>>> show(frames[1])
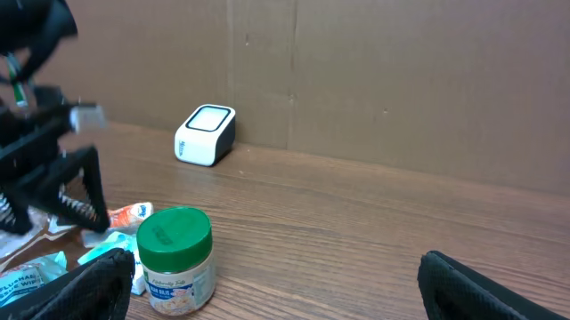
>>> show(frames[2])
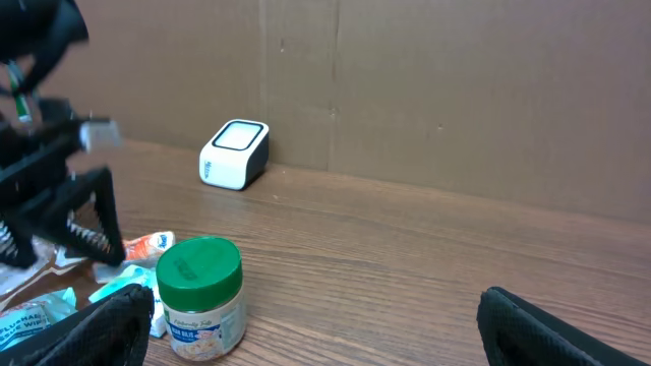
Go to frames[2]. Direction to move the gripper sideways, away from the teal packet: right.
